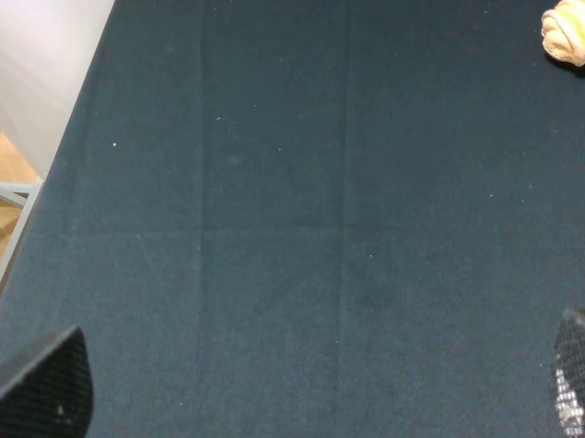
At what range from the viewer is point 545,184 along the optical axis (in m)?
0.404

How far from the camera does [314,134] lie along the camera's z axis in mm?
442

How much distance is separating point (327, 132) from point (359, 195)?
0.064 metres

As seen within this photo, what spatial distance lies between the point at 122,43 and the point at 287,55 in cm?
15.3

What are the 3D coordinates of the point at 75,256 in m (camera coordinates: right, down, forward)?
(-0.154, 0.026, 0.400)

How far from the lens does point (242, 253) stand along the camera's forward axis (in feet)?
1.284

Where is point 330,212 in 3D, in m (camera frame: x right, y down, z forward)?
(0.027, -0.005, 0.404)

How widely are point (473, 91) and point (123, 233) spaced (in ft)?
0.966

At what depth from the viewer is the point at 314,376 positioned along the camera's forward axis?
1.129 ft

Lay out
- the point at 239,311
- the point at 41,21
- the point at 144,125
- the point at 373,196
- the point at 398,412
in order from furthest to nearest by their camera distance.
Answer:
the point at 41,21
the point at 144,125
the point at 373,196
the point at 239,311
the point at 398,412

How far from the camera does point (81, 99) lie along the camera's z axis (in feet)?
1.572

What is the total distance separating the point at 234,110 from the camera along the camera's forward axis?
1.513 feet

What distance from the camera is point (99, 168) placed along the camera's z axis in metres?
0.439

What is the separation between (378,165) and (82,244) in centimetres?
22.4

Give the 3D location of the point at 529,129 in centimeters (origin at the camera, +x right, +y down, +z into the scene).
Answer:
(18.1, -6.9, 43.1)

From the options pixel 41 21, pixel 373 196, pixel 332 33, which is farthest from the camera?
pixel 41 21

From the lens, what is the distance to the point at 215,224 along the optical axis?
0.406 metres

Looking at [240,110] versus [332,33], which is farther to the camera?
[332,33]

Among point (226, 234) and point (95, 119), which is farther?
point (95, 119)

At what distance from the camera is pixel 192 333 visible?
364 millimetres

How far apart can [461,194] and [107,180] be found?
0.265 m

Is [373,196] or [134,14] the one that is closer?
[373,196]

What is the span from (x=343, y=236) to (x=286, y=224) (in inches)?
1.66
